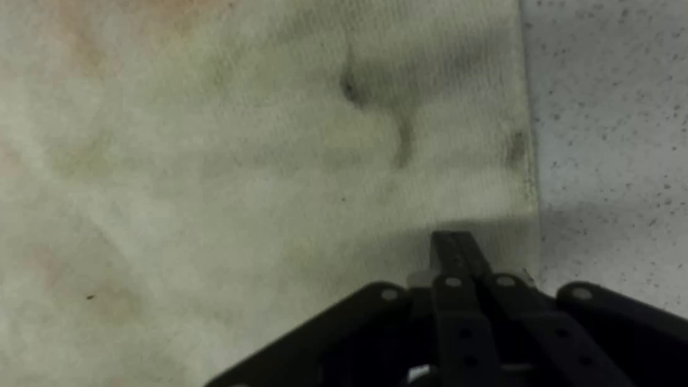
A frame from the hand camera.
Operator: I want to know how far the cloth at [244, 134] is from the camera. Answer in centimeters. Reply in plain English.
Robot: It's about 16.0 cm away.
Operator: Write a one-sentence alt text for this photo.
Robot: A black gripper reaches over a pale, stained cloth lying on a speckled light surface.
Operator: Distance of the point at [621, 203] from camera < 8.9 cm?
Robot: no
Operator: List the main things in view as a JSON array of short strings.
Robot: ["stained pale cloth", "speckled light surface", "black gripper"]
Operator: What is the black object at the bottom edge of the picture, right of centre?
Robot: It is the robot's or hand-held device's black gripper.
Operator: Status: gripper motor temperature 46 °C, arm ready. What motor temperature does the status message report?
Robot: 46 °C
